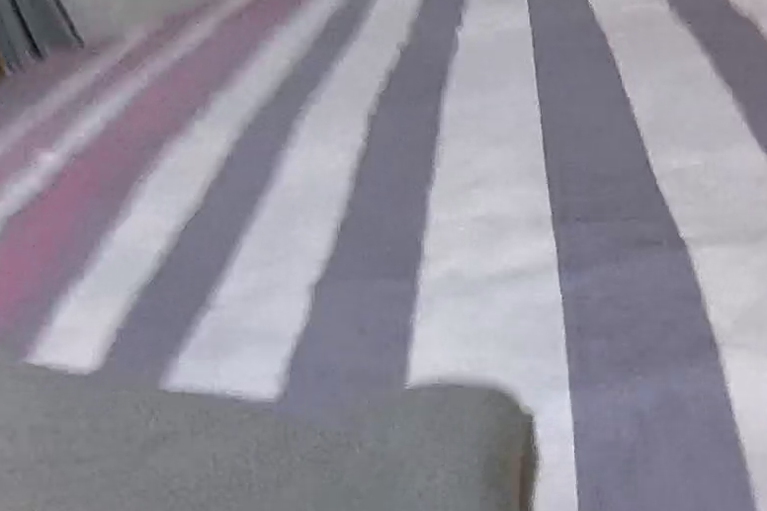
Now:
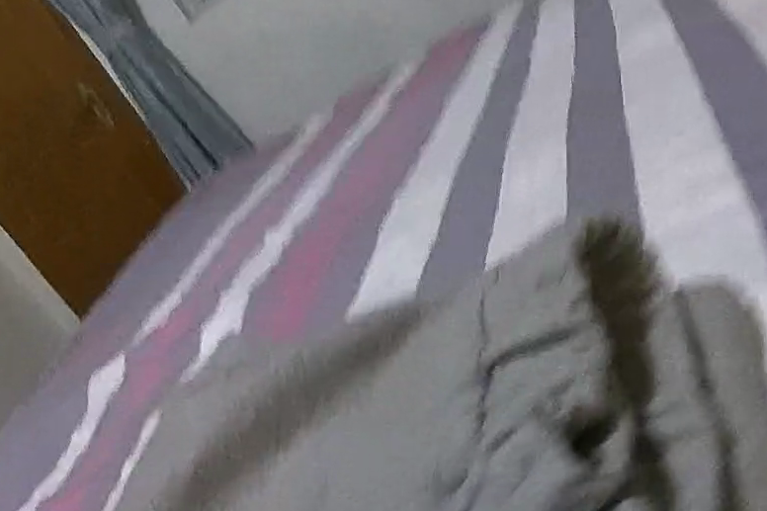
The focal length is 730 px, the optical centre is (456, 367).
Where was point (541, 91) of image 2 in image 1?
[364, 54]
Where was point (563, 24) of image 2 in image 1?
out of view
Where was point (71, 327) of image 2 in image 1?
out of view
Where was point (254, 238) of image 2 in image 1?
[27, 156]
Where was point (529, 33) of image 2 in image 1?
out of view
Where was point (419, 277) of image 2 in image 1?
[163, 256]
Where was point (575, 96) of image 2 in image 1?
[397, 70]
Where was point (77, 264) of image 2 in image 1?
out of view
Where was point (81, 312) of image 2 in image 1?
out of view
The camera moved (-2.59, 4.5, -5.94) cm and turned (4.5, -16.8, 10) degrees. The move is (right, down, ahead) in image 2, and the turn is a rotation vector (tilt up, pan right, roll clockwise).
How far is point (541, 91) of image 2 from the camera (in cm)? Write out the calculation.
Match in image 1: (364, 54)
Lens distortion: too large to triangulate
Depth by eye ≈ 61.3 cm
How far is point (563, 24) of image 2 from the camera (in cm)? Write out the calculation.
Match in image 1: out of view, so can't triangulate
Depth by eye ≈ 77.9 cm
